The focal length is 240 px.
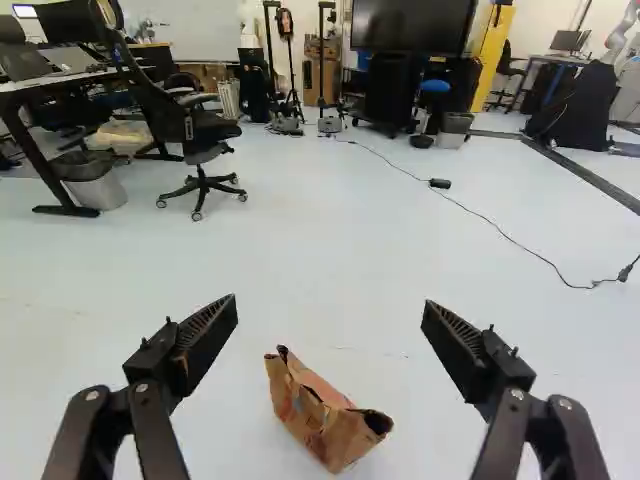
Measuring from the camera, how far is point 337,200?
1996 millimetres

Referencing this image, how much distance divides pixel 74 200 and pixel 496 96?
7367 mm

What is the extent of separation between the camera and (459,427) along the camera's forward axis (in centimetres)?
81.5

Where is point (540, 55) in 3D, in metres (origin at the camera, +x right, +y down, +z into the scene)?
(4.409, -4.077, 4.730)

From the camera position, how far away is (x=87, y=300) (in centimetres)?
116.5

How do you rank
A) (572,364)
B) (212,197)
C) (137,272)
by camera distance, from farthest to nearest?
(212,197) → (137,272) → (572,364)

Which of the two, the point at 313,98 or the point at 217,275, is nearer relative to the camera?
the point at 217,275

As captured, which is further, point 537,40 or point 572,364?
point 537,40

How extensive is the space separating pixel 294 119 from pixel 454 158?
2292mm

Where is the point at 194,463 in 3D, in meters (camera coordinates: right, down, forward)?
(-0.420, 0.666, 0.733)

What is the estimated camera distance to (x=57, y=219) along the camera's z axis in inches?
66.09

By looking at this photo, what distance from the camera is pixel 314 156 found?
2783mm

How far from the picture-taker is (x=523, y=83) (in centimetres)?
495.0

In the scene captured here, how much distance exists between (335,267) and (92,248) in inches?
59.39

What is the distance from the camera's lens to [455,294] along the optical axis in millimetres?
1267

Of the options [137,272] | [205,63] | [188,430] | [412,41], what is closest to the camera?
[188,430]

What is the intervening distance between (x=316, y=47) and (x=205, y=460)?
530.5 centimetres

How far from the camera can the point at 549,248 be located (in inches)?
62.50

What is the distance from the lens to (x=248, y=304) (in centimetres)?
118.6

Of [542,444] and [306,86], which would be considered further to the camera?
[306,86]

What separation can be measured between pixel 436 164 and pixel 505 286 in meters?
1.829

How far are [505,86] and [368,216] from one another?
5.945 metres

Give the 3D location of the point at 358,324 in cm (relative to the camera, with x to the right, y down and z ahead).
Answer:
(14.0, 34.3, 111.7)
